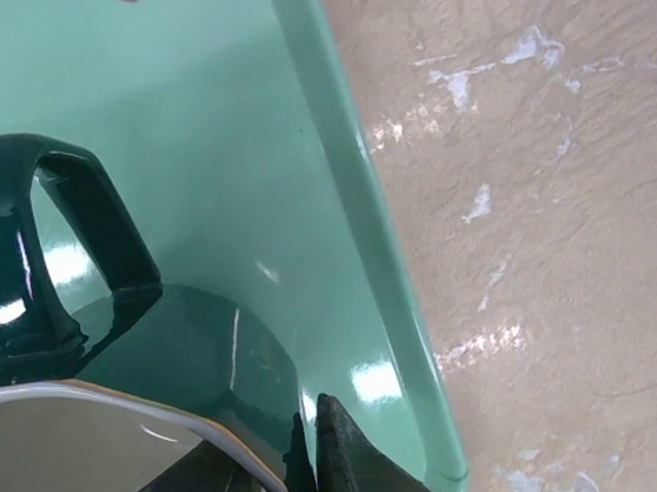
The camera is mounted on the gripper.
From the tray at (188,84), is the gripper toward the left or right edge of the image? -> Right
Seen in this image, does the mug at (135,379) lie left or right of the gripper? -> Left
is the tray at (188,84) down or up from the mug at (135,379) in the frame -> Up
From the camera's point of view, does the mug at (135,379) need to move closer or farther to get to the tray at (188,84)? -> Farther
